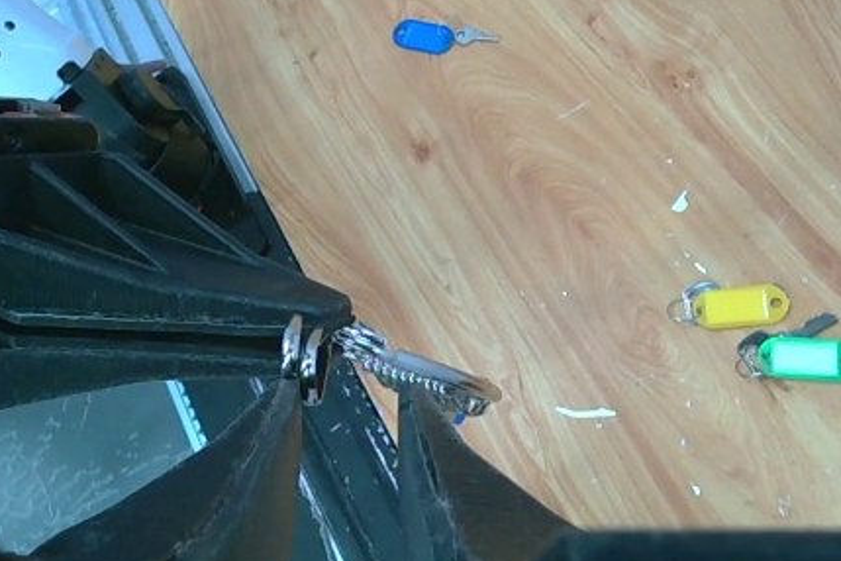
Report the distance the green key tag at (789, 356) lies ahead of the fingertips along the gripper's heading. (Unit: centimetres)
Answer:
About 15.9 cm.
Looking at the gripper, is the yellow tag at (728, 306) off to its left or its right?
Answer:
Right.
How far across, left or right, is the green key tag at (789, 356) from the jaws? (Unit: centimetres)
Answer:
Right by 22.5 cm.
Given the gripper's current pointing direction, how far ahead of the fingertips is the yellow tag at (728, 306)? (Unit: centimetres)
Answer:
About 19.1 cm.
